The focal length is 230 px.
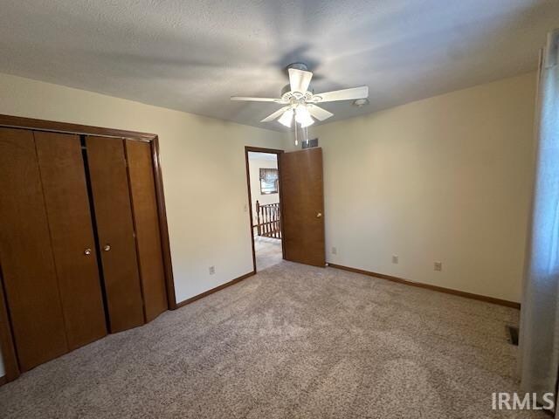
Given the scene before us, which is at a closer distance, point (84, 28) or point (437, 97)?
point (84, 28)

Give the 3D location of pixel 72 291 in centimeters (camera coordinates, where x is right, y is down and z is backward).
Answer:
(-187, 75, -207)

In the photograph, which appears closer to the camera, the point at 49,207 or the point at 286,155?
the point at 49,207

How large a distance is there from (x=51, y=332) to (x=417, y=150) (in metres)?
4.18

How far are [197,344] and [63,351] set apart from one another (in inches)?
46.2

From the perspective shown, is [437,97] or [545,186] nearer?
[545,186]

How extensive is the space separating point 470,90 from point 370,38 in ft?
5.63

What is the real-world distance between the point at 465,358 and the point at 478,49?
2.33m

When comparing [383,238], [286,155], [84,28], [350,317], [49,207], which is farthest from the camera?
[286,155]

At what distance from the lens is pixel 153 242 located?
2.57 m

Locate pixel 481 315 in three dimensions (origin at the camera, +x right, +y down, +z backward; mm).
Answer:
(2032, 1066, -2297)

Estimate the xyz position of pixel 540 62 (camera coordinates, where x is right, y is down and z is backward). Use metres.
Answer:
(1.60, -0.91, -1.41)

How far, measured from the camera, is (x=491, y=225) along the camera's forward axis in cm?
247

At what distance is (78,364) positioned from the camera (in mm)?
1917

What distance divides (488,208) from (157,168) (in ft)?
11.9

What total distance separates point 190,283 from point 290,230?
194 cm

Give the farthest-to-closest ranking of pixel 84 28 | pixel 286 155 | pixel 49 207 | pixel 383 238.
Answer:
pixel 286 155
pixel 383 238
pixel 49 207
pixel 84 28

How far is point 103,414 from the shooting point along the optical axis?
147 cm

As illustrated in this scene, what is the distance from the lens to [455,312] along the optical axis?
2.38 meters

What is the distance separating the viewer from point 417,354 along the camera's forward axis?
1824 millimetres

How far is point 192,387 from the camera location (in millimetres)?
1638

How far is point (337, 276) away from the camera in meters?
3.46

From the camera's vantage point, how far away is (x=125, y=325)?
236 cm
